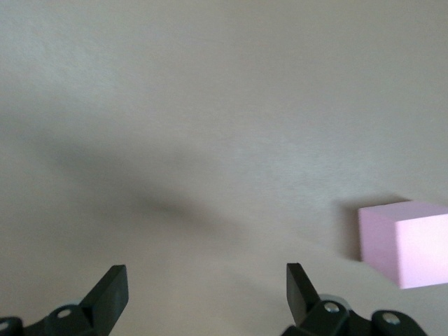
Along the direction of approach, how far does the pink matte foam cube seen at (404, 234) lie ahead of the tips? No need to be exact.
6 centimeters more.
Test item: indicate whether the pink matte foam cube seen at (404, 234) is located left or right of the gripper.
Should be right.
